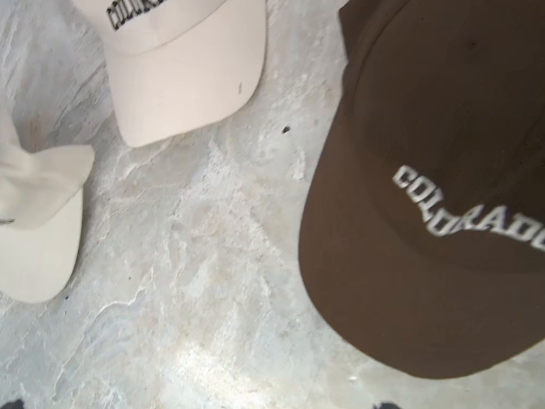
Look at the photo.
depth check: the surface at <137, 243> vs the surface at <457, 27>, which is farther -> The surface at <137, 243>
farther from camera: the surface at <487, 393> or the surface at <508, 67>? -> The surface at <487, 393>
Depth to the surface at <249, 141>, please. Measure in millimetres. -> 310 millimeters
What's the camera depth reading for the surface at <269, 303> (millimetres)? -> 292 millimeters
